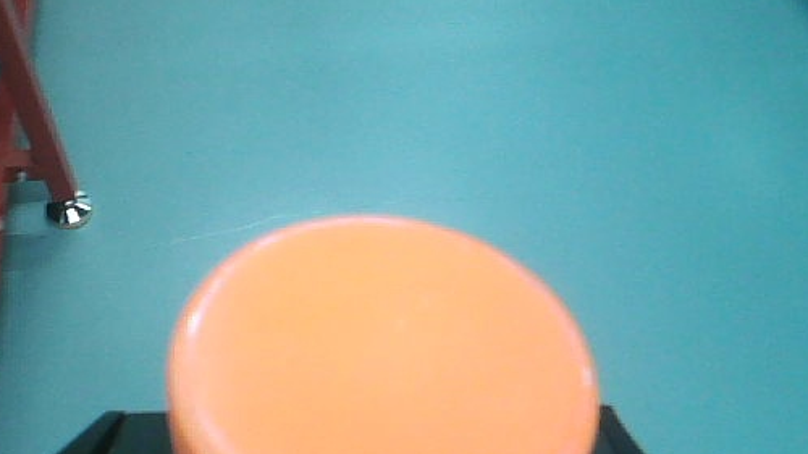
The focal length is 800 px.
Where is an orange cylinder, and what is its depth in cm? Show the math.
Location: (380, 367)
Edge pixels: (172, 436), (595, 436)
Apparent size = 595 - 172 = 423 px
True size ≈ 4.9 cm
Depth = focal length × true size / apparent size = 800 × 4.9 / 423 = 9.3 cm
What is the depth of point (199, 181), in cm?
146.0
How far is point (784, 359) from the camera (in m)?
1.269
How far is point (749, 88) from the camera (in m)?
1.630
